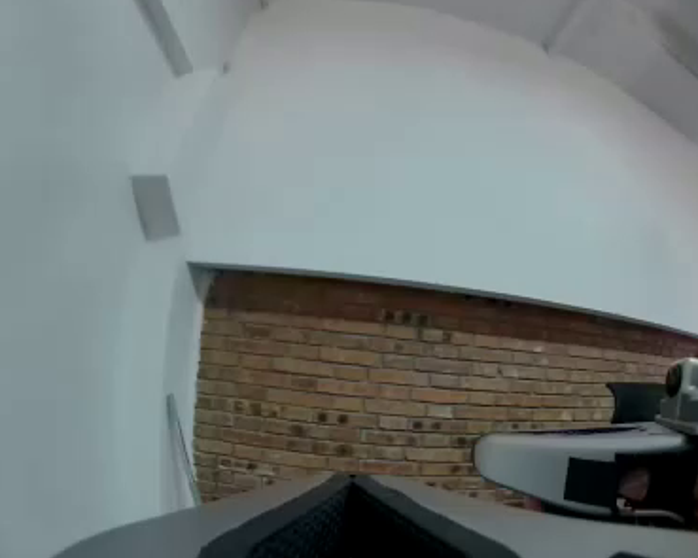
what is distance of point <258, 186> to the camera
Give it in centimeters. Just the number.
99.7
How far does point <464, 174> sit from point <135, 409> (centimeters)? Just the number.
142.6
What's the depth of point <135, 409> in this frame (centimeters)? Just the number.
74.5
Find the real distance, not the image one, between point <507, 415> and point <173, 277>. Give it in centimeters. Just the number.
135.9
Is the camera closer to point <173, 277> than to point <464, 174>? True or false?
True.
